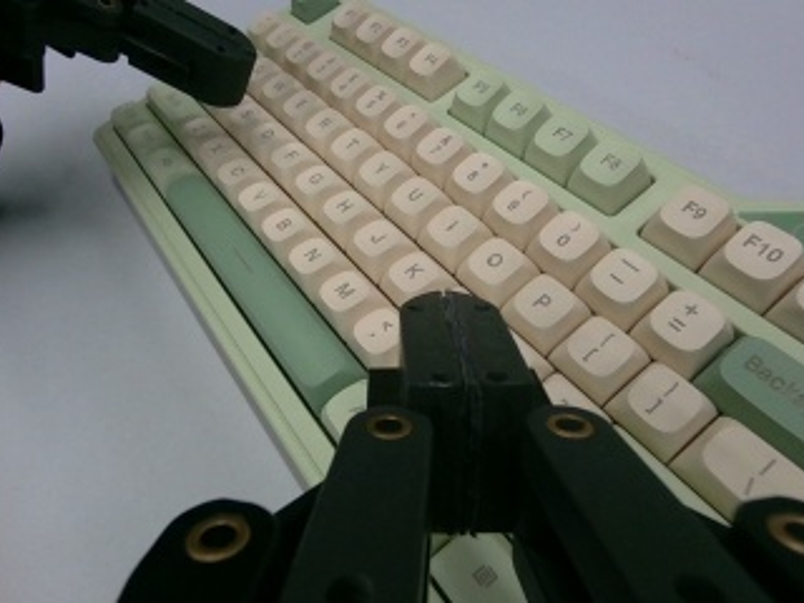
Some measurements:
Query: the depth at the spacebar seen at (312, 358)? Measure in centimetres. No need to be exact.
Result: About 15 centimetres.
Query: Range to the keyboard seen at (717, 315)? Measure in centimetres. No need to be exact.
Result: About 13 centimetres.
